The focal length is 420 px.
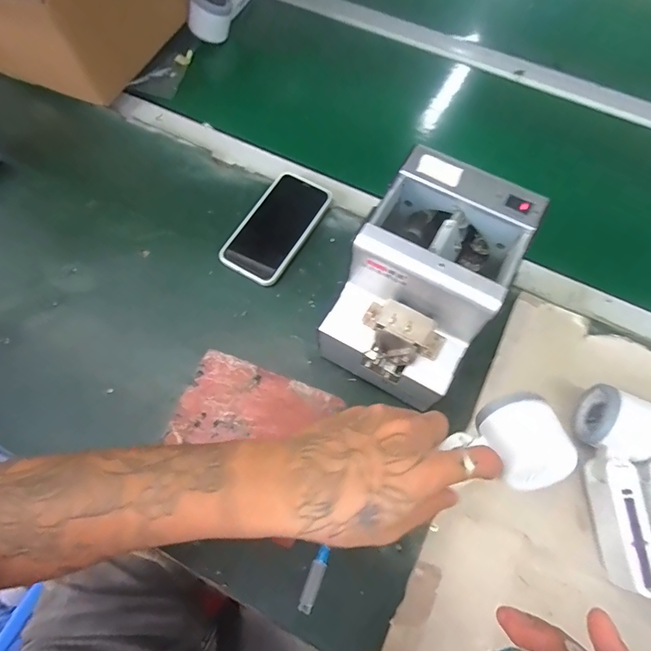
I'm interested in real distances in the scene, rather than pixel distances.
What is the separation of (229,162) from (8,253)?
0.29 m

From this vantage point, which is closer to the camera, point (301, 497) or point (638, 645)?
point (301, 497)

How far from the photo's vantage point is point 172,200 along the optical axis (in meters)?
0.52

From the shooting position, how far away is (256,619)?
0.50 m

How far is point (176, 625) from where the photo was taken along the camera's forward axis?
1.584ft

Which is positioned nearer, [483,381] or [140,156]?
[483,381]

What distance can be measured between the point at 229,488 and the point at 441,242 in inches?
9.78

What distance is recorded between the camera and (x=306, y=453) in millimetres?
261

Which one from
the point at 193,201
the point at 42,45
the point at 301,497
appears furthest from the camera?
the point at 42,45

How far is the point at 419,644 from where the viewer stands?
0.35 meters

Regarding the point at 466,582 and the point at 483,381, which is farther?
the point at 483,381

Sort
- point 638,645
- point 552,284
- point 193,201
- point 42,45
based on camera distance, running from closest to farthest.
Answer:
point 638,645, point 552,284, point 193,201, point 42,45

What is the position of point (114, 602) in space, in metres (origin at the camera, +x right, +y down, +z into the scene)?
(-0.244, 0.320, 0.491)

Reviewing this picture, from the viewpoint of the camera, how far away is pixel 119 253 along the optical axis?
0.49m

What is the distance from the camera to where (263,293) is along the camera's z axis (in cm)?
47.1

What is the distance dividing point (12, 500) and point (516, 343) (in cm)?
45.1

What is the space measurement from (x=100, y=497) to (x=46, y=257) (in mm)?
367

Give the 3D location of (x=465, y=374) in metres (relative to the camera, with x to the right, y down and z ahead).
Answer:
(0.149, 0.052, 0.441)

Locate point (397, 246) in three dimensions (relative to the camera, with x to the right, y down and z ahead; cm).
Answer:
(5.7, -6.3, 33.1)

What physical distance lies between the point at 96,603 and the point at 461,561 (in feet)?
1.37

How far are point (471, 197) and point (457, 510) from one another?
0.926 feet

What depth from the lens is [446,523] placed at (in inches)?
15.09

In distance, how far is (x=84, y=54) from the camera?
0.66 meters
